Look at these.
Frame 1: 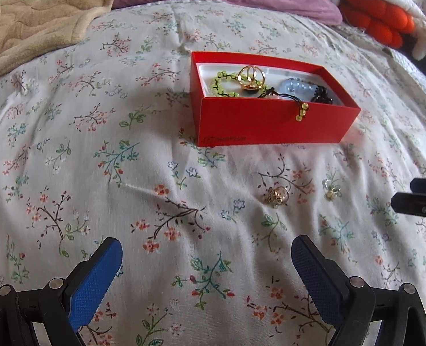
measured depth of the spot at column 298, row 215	16.0 cm
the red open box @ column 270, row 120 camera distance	17.5 cm
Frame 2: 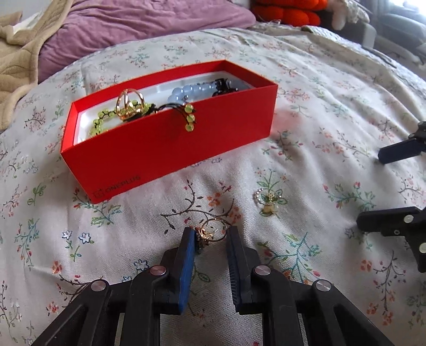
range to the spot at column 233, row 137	15.9 cm
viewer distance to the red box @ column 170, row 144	13.4 cm
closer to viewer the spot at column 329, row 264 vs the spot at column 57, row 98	The spot at column 329, row 264
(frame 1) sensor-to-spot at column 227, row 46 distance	30.3 cm
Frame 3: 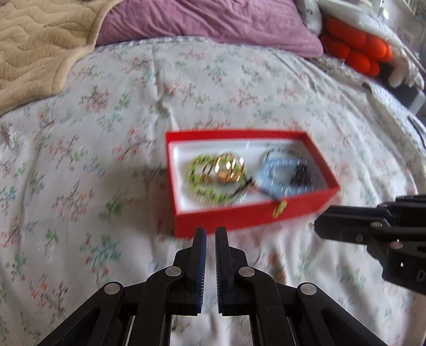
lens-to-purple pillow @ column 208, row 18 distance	40.2 cm
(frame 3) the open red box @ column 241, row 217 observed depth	16.4 cm
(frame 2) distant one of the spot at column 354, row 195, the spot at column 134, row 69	The spot at column 134, row 69
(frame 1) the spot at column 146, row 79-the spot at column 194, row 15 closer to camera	The spot at column 146, row 79
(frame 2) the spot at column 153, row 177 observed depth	14.7 cm
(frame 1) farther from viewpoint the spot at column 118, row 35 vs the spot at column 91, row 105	The spot at column 118, row 35
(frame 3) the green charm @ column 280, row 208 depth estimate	16.0 cm
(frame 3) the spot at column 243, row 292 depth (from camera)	6.8 cm
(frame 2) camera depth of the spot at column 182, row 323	8.2 cm
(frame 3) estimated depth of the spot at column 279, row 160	20.2 cm
